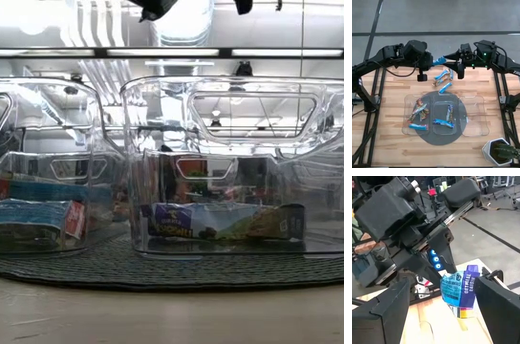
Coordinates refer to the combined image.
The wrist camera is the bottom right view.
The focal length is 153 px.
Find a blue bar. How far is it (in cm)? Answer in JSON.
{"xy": [460, 288], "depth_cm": 11.8}
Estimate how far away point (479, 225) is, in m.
3.544
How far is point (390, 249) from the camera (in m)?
0.188
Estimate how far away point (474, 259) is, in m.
2.411
